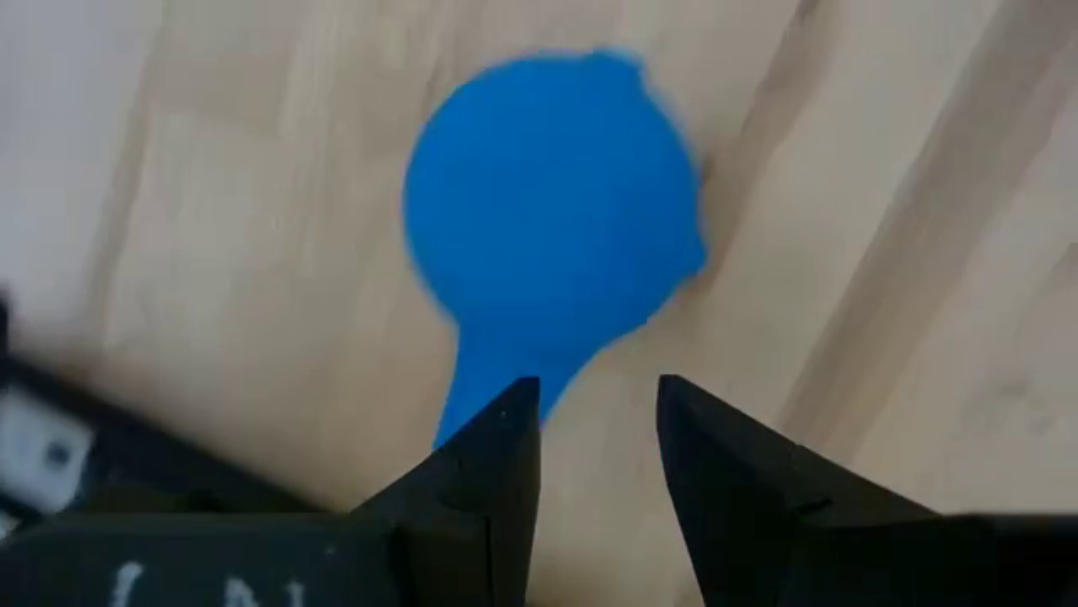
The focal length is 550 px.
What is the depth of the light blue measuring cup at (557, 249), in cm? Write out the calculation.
True span ~ 9.3 cm
Edges: (532, 54), (574, 375)
Span in the image = sqrt((574 - 532)**2 + (375 - 54)**2) = 324 px
Distance from the camera = focal length * true span / span in the image = 550 * 9.3 / 324 = 15.8 cm
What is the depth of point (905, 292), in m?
0.161
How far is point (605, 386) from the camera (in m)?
0.180
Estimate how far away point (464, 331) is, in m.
0.168
